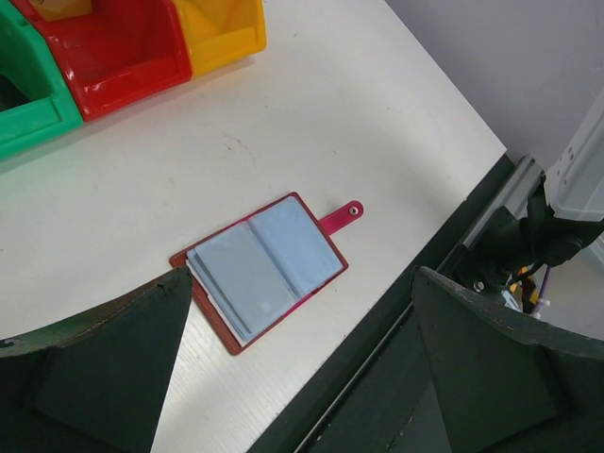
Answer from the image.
What's the left-right separation from the fingertips to the red bin at (118, 51)? [cm] Just the number. Use signs: + is right.
-19.1

gap between jaw tips and the card holder at (257, 269)? [cm] Just the number.
20.4

Which way is the little red tab strap at (351, 211) from the gripper, left or right?
right

Is the red bin at (118, 51) beyond where the jaws end up after a 20 cm advance along their pointing direction?
Yes.

Is the little red tab strap at (351, 211) beyond where the jaws end up after a 10 cm advance along their pointing direction?
Yes.

